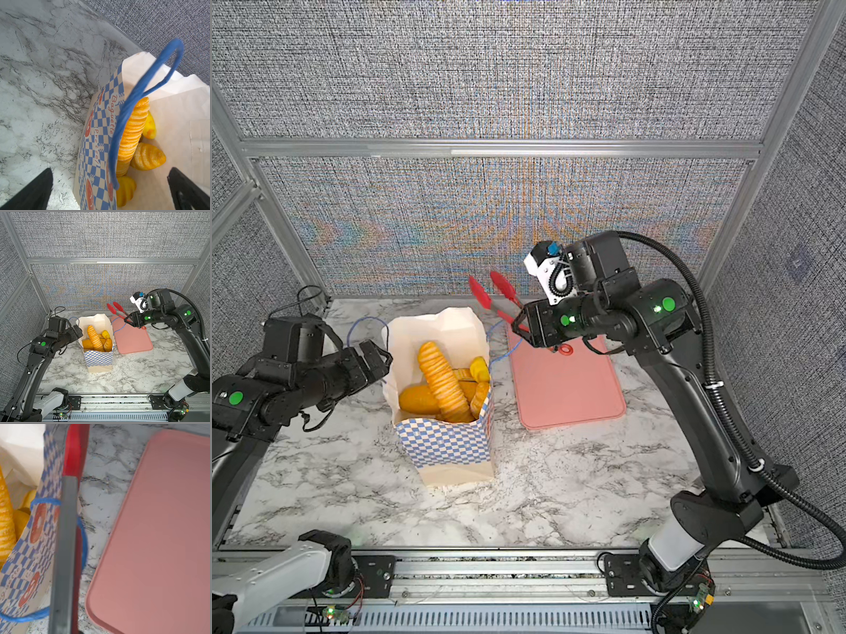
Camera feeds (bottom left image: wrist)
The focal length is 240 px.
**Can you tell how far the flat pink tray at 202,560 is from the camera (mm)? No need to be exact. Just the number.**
493

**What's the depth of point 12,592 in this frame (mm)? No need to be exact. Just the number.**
284

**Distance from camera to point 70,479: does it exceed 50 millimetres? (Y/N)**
Y.

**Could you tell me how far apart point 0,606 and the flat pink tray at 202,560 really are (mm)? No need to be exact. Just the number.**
352

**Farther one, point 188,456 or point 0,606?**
point 188,456

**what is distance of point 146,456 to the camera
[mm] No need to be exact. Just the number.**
543

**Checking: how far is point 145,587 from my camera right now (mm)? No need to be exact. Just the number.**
480

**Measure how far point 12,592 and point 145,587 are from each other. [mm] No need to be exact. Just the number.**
260

